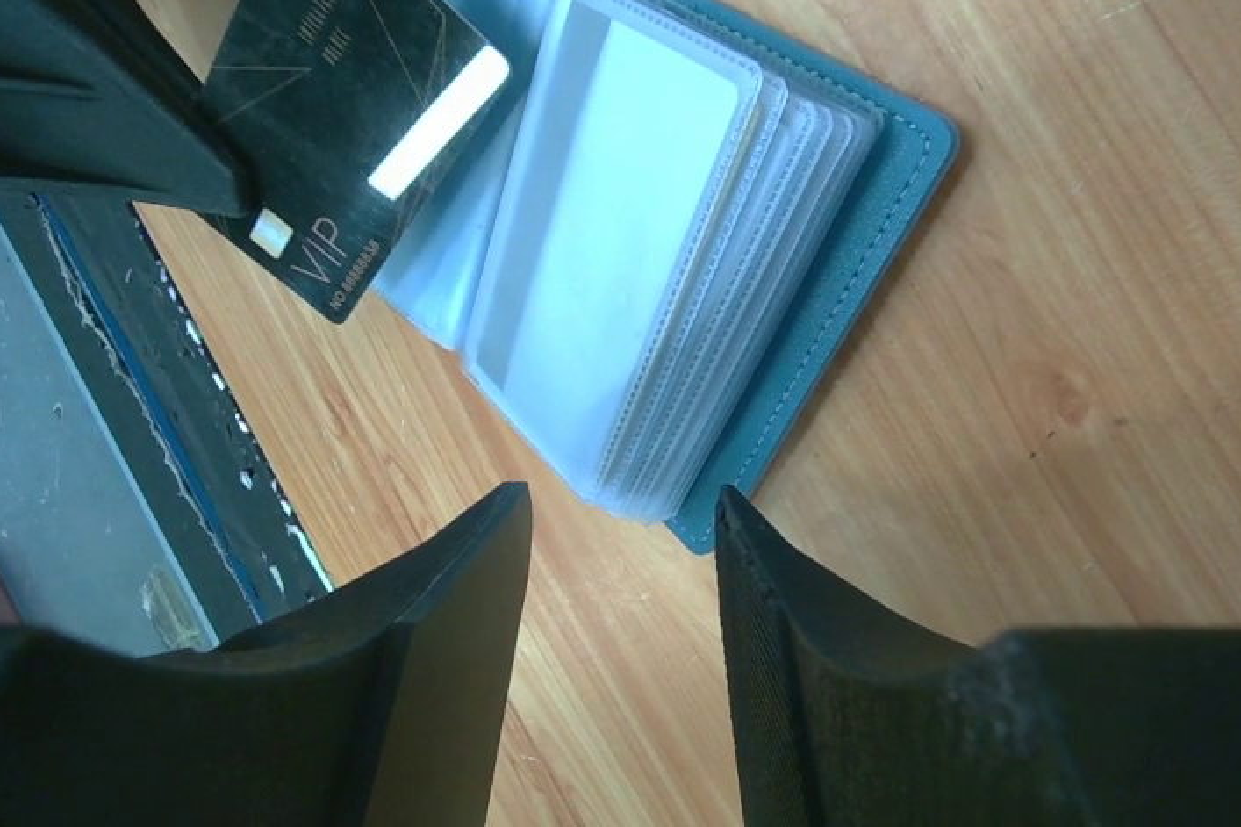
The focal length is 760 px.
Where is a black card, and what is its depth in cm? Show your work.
Location: (355, 79)
Endpoints: (221, 45), (432, 190)
Size in pixels = √((432 − 221)² + (190 − 45)²) = 256 px
Physical size ≈ 5.4 cm
Distance = focal length × physical size / size in pixels = 760 × 5.4 / 256 = 16.0 cm
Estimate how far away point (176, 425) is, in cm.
33.6
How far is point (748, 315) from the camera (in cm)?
13.7
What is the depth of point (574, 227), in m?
0.146
